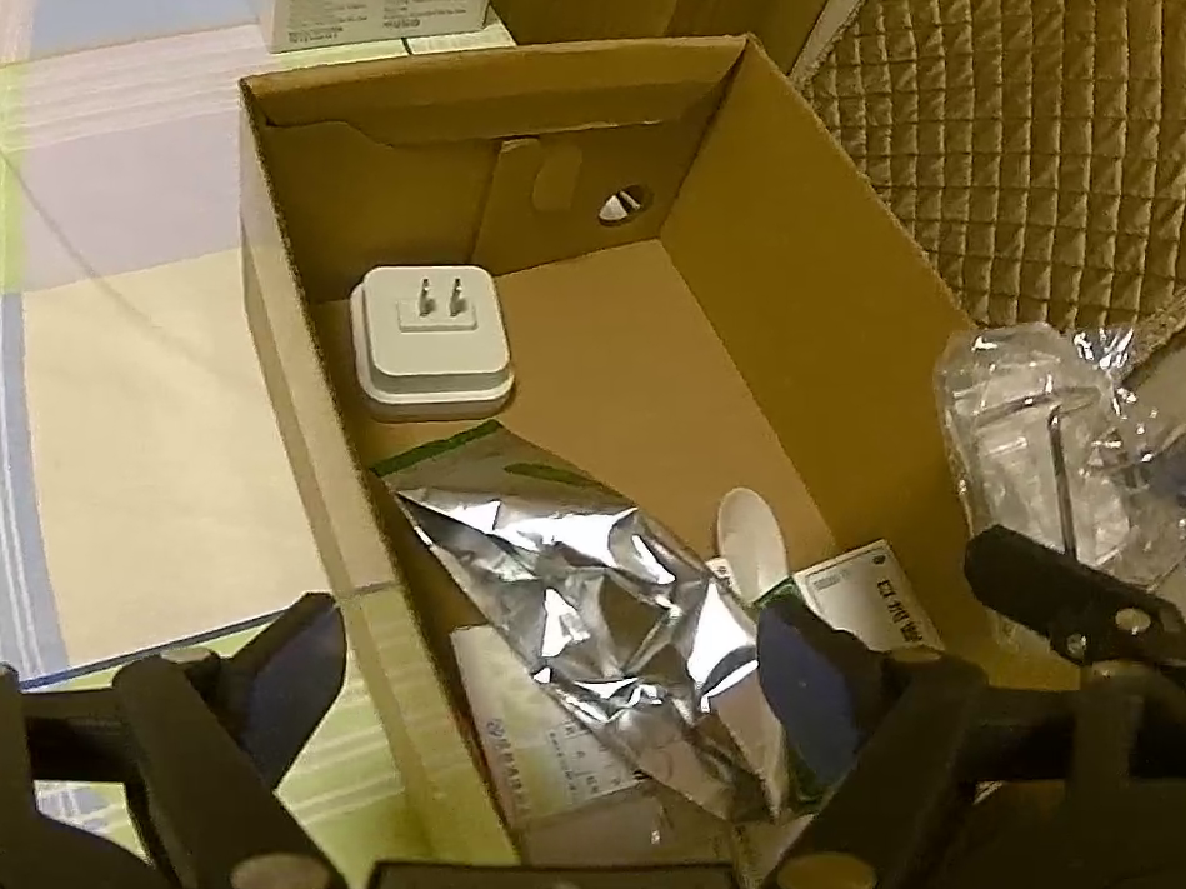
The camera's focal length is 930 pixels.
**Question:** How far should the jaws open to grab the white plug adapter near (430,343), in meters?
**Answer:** 0.062 meters

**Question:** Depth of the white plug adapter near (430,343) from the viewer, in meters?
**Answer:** 0.370 meters

